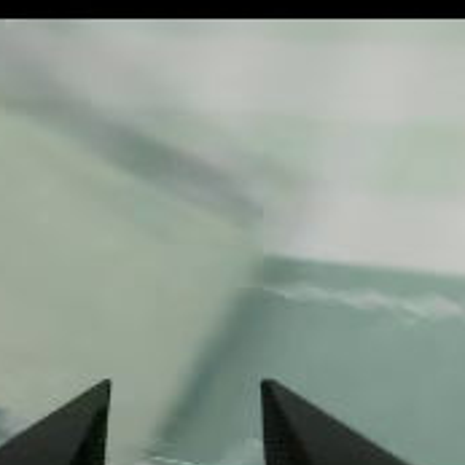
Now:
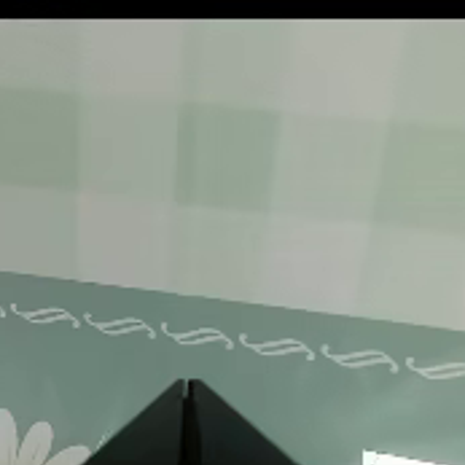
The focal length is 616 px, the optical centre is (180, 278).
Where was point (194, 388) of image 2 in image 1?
on the gripper
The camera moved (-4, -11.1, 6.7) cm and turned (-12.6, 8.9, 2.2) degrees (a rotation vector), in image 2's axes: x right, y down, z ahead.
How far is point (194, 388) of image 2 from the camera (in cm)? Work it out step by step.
Match in image 1: it moves with the camera, so can't triangulate
Estimated depth: about 18.6 cm
